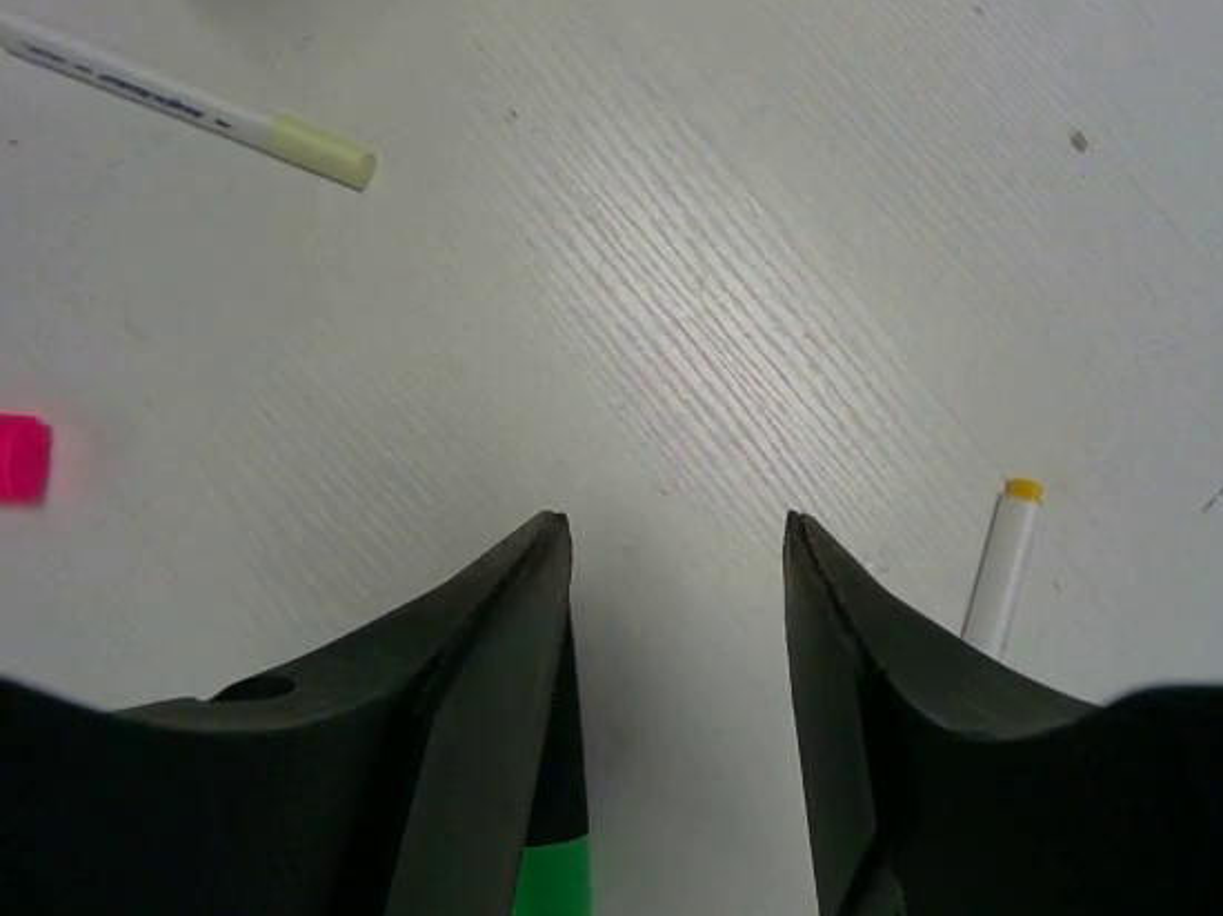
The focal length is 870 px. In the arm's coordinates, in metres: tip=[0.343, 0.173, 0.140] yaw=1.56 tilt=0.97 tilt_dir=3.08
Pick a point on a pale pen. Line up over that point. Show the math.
Pale pen: pixel (201, 114)
Going straight down, the gripper lands at: (661, 523)
Error right in the image ~ -0.145 m
Error up in the image ~ 0.124 m
Image right, in the arm's axes = (cos(yaw), sin(yaw)) = (cos(1.56), sin(1.56)) = (0.011, 1.000)
Image up, in the arm's axes = (-sin(yaw), cos(yaw)) = (-1.000, 0.011)
Move = error right * image right + error up * image up = -0.145 * (0.011, 1.000) + 0.124 * (-1.000, 0.011) = (-0.126, -0.144) m
Target = tip + move = (0.343, 0.173) + (-0.126, -0.144) = (0.217, 0.029) m
Distance to move = sqrt((-0.126)**2 + (-0.144)**2) = 0.191 m
Lined up already (within 0.02 m)? 0.191 >= 0.02, so no
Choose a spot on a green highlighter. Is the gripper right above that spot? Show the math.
Green highlighter: pixel (545, 881)
Going straight down, the gripper lands at: (661, 523)
Error right in the image ~ -0.033 m
Error up in the image ~ -0.104 m
Image right, in the arm's axes = (cos(yaw), sin(yaw)) = (cos(1.56), sin(1.56)) = (0.011, 1.000)
Image up, in the arm's axes = (-sin(yaw), cos(yaw)) = (-1.000, 0.011)
Move = error right * image right + error up * image up = -0.033 * (0.011, 1.000) + (-0.104) * (-1.000, 0.011) = (0.104, -0.034) m
Target = tip + move = (0.343, 0.173) + (0.104, -0.034) = (0.447, 0.139) m
Distance to move = sqrt(0.104**2 + (-0.034)**2) = 0.109 m
Lined up (within 0.02 m)? 0.109 >= 0.02, so no
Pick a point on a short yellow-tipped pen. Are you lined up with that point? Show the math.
Short yellow-tipped pen: pixel (997, 570)
Going straight down, the gripper lands at: (661, 523)
Error right in the image ~ 0.108 m
Error up in the image ~ -0.014 m
Image right, in the arm's axes = (cos(yaw), sin(yaw)) = (cos(1.56), sin(1.56)) = (0.011, 1.000)
Image up, in the arm's axes = (-sin(yaw), cos(yaw)) = (-1.000, 0.011)
Move = error right * image right + error up * image up = 0.108 * (0.011, 1.000) + (-0.014) * (-1.000, 0.011) = (0.015, 0.108) m
Target = tip + move = (0.343, 0.173) + (0.015, 0.108) = (0.358, 0.281) m
Distance to move = sqrt(0.015**2 + 0.108**2) = 0.109 m
Lined up (within 0.02 m)? 0.109 >= 0.02, so no
